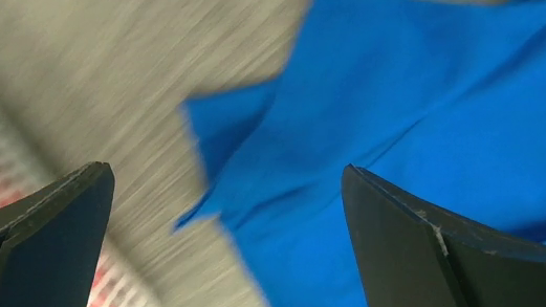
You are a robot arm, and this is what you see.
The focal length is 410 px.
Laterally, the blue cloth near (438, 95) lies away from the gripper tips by 9.9 cm right.
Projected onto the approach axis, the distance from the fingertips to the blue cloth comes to 5.0 cm.
